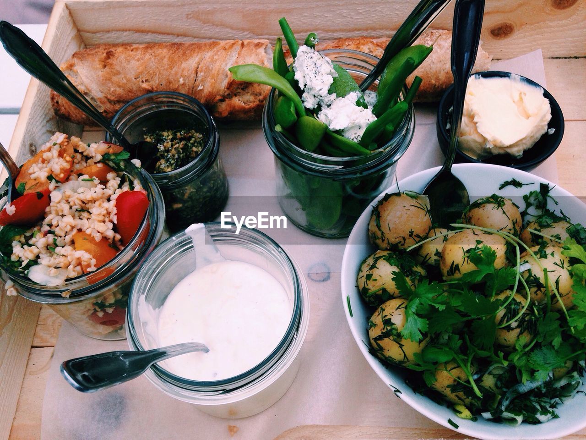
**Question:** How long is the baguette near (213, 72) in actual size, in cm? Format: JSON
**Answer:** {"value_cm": 32.2}

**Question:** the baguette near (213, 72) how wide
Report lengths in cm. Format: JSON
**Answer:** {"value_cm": 5.4}

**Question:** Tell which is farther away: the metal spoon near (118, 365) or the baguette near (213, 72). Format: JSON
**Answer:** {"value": "baguette"}

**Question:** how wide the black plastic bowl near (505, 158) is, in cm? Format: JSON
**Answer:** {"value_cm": 8.8}

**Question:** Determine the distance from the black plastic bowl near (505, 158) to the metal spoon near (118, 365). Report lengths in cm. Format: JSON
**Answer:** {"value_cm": 29.8}

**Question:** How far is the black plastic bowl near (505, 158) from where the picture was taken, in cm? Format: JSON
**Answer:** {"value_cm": 49.7}

